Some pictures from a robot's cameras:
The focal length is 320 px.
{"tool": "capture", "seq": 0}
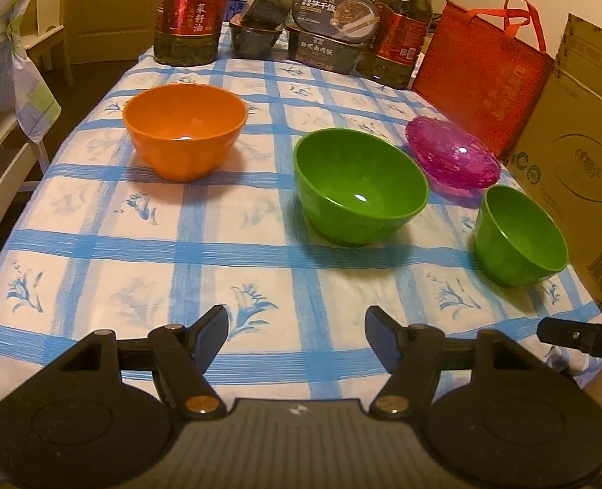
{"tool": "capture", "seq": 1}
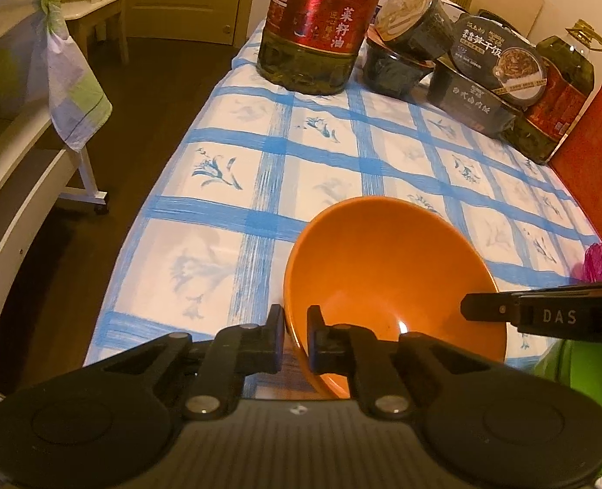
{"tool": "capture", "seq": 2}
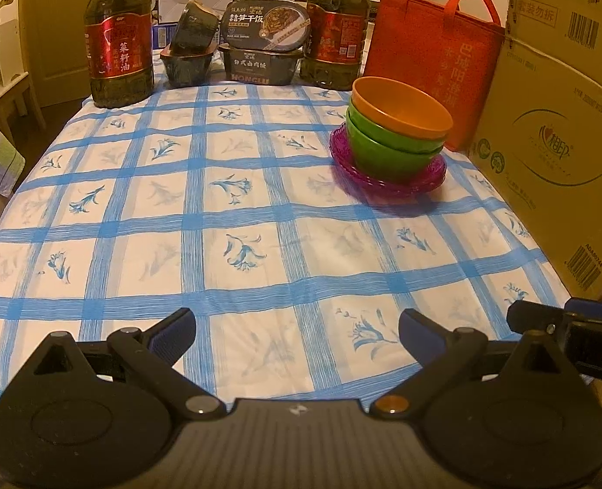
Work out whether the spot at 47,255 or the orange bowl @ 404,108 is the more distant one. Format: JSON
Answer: {"value": "orange bowl @ 404,108"}
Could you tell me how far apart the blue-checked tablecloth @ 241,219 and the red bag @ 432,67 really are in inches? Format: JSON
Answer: {"value_in": 19.6}
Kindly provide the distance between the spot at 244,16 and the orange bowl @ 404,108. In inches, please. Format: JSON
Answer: {"value_in": 17.7}
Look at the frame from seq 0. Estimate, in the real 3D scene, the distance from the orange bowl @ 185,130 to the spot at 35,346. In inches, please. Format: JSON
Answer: {"value_in": 12.6}
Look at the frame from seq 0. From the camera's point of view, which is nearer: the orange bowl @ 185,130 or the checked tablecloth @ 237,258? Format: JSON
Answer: {"value": "checked tablecloth"}
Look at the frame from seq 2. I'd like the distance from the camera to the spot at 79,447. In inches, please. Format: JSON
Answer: {"value_in": 1.6}
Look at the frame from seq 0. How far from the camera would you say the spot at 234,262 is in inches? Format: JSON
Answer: {"value_in": 12.0}
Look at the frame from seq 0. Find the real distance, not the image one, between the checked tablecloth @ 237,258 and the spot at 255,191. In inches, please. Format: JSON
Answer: {"value_in": 3.9}
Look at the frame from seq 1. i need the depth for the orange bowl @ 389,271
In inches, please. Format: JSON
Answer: {"value_in": 8.9}
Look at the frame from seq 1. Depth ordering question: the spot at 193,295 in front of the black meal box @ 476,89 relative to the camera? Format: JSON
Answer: {"value": true}
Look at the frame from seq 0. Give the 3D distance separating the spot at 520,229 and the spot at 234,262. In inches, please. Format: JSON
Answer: {"value_in": 15.4}
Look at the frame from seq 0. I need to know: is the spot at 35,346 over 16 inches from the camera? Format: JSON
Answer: {"value": false}
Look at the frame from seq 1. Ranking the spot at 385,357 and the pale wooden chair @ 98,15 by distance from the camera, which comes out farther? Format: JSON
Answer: {"value": "pale wooden chair @ 98,15"}
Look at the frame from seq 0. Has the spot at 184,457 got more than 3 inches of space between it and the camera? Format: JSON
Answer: {"value": false}
